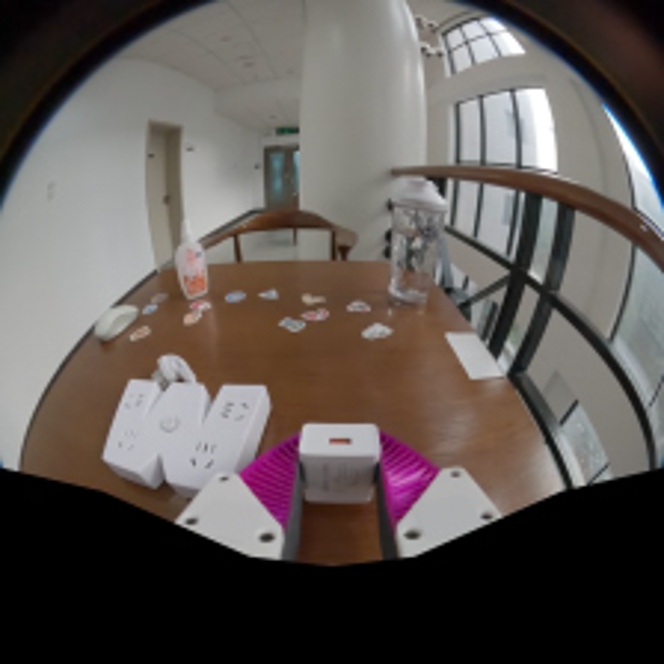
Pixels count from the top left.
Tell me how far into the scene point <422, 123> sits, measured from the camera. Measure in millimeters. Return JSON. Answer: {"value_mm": 1136}
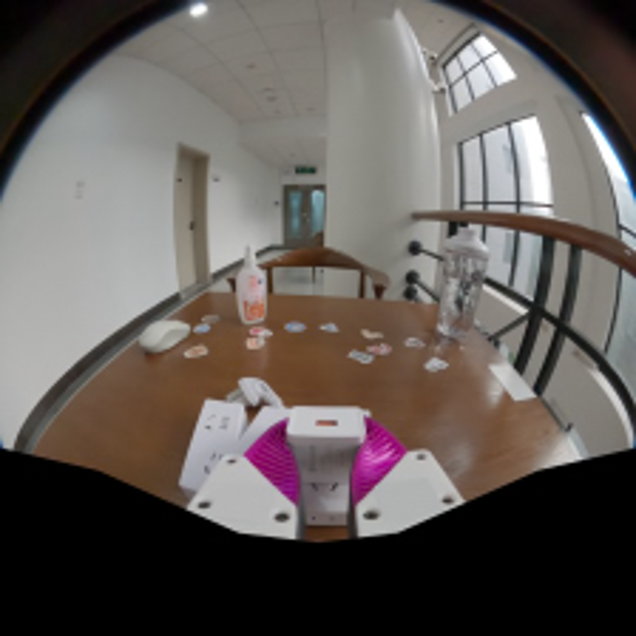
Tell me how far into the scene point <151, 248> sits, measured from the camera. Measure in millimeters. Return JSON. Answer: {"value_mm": 2235}
